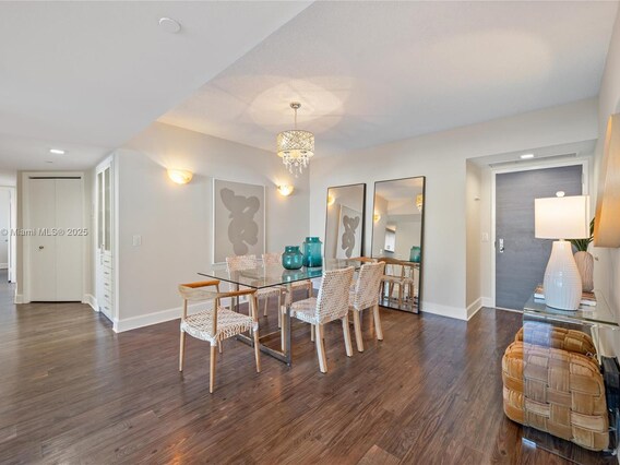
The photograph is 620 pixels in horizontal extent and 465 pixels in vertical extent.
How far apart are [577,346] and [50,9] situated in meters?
3.60

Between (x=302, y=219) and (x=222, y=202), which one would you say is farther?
(x=302, y=219)

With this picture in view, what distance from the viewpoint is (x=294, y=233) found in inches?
217

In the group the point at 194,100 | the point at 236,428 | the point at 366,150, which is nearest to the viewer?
the point at 236,428

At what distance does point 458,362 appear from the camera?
9.03ft

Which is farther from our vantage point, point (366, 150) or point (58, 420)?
point (366, 150)

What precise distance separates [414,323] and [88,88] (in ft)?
13.8

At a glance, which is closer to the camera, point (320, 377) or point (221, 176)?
point (320, 377)

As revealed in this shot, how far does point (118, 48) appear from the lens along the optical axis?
157 centimetres

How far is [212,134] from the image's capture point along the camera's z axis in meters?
4.16

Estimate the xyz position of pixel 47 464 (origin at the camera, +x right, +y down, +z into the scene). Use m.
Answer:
(-1.42, 1.25, 1.46)

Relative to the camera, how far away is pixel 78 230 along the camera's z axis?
479 centimetres

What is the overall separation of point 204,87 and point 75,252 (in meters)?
4.08

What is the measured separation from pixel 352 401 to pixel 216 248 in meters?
2.91

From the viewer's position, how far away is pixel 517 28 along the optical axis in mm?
2086

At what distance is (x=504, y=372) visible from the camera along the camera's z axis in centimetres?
197

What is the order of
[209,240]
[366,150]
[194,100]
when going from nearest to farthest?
1. [194,100]
2. [209,240]
3. [366,150]

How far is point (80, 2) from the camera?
1.25m

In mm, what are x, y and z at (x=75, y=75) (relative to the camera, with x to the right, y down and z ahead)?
(-1560, -1042, 1810)

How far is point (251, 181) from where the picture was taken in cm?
477

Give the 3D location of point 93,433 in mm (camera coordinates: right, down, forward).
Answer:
(-1351, 1253, 1700)

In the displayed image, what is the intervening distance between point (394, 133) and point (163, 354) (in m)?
4.10

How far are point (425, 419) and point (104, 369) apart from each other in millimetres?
2668
